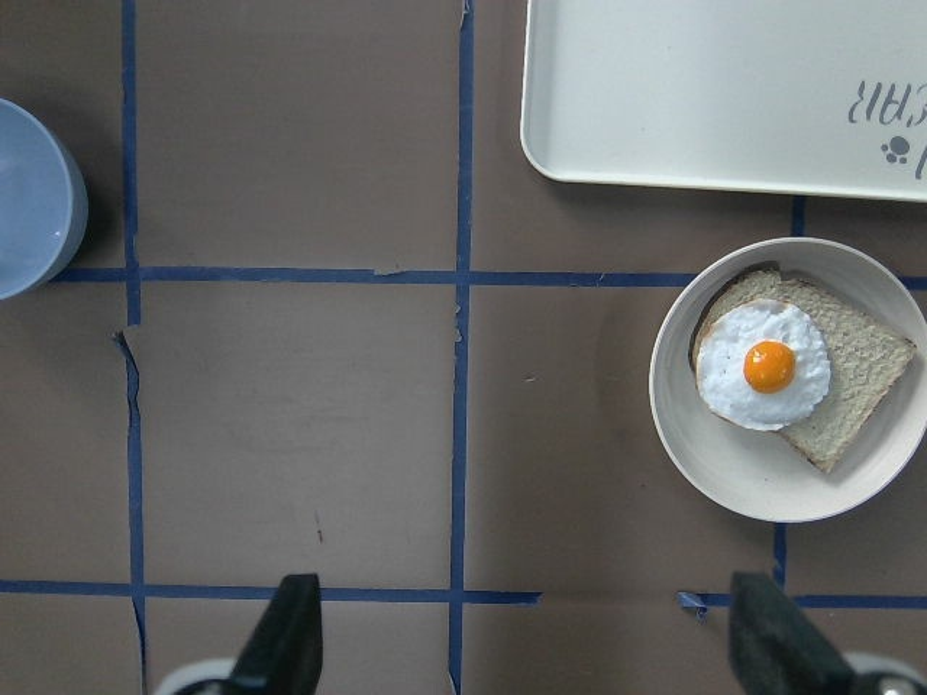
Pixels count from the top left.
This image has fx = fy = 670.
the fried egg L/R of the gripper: Right.
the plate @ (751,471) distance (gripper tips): 384 millimetres.
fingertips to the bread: 265 millimetres to the right, 19 millimetres up, 311 millimetres forward.
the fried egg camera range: 454 millimetres.
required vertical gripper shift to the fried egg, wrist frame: 15 millimetres up.
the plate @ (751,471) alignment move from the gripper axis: 192 millimetres to the right, 68 millimetres down.
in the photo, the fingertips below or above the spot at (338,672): Above.
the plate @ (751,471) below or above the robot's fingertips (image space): Above.
